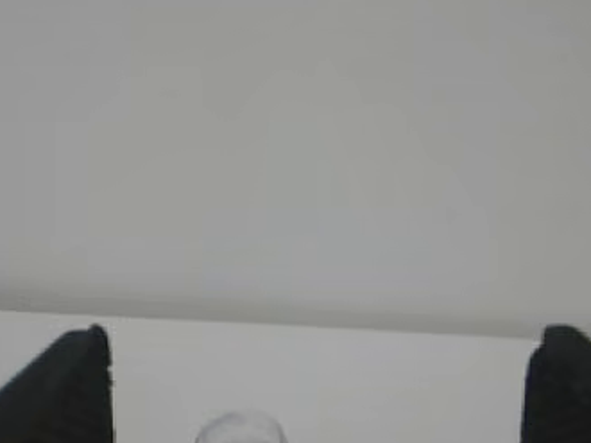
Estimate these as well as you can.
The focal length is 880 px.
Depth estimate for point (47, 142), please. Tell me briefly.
Around 56.8 cm.
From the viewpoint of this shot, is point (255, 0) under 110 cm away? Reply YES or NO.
YES
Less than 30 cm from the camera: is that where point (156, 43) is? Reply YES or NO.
NO
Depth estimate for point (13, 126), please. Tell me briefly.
Maybe 56.5 cm.
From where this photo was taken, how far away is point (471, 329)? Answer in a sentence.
The depth is 59.9 cm.
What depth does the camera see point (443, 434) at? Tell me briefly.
Close to 50.9 cm.
